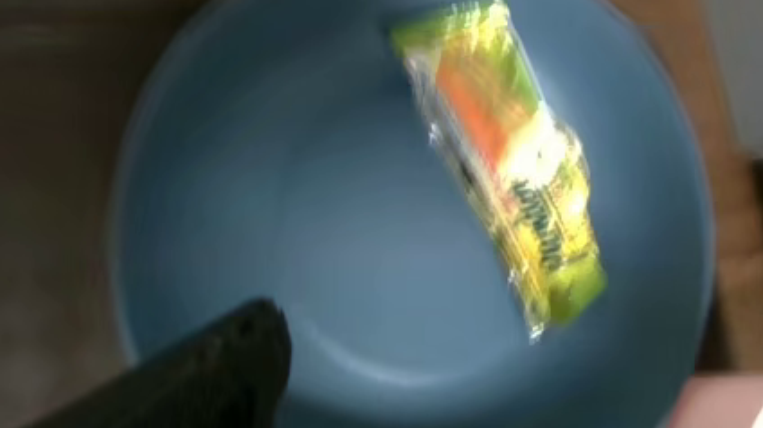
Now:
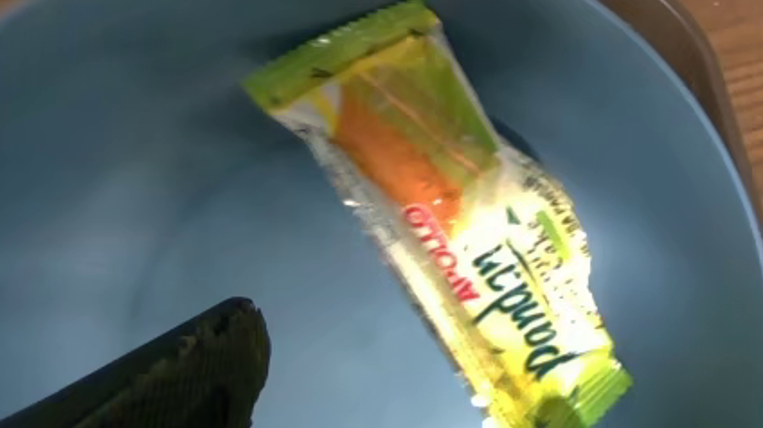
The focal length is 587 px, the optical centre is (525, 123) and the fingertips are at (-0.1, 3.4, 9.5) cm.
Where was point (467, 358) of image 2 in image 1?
[504, 252]
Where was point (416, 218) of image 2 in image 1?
[478, 150]
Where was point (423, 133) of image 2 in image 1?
[490, 91]
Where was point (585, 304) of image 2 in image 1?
[584, 224]
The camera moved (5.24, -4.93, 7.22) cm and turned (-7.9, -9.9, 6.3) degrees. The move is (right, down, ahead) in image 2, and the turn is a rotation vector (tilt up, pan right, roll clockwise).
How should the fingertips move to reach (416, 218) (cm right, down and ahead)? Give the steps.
Match in image 1: (478, 150)
Lens distortion: small
With the camera's turn undone = (478, 150) rotated by (7.9, 9.9, -6.3) degrees = (578, 68)
Shift in x = 578 − 416 = 162 px
Pixels from centre = 578 − 525 = 53 px
Depth = (focal length × move right − pixels from centre × move ahead) ÷ shift = (587 × 5.24 − 53 × 7.22) ÷ 162 = (3075.88 − 382.66) ÷ 162 = 2693.22 ÷ 162 = 16.6 cm
Right of the camera = (x − centre x) × depth ÷ focal length = (416 − 525) × 16.6 ÷ 587 = -3.1 cm
Down from the camera = (y − centre y) × depth ÷ focal length = (218 − 123) × 16.6 ÷ 587 = 2.7 cm
From the fingertips = (right, down, depth) − fingertips = (-3.1, 2.7, 16.6) − (-0.1, 3.4, 9.5) = (-3.0, -0.7, 7.1) cm
Is that point where the fingertips would close? no
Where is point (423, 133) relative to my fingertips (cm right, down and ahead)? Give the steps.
Match in image 1: (490, 91)
Lens distortion: small
With the camera's turn undone = (490, 91) rotated by (7.9, 9.9, -6.3) degrees = (584, 7)
Shift in x = 584 − 423 = 161 px
Pixels from centre = 584 − 525 = 59 px
Depth = (focal length × move right − pixels from centre × move ahead) ÷ shift = (587 × 5.24 − 59 × 7.22) ÷ 161 = (3075.88 − 425.98) ÷ 161 = 2649.9 ÷ 161 = 16.5 cm
Right of the camera = (x − centre x) × depth ÷ focal length = (423 − 525) × 16.5 ÷ 587 = -2.9 cm
Down from the camera = (y − centre y) × depth ÷ focal length = (133 − 123) × 16.5 ÷ 587 = 0.3 cm
From the fingertips = (right, down, depth) − fingertips = (-2.9, 0.3, 16.5) − (-0.1, 3.4, 9.5) = (-2.8, -3.1, 7.0) cm
Is that point where the fingertips would close? no
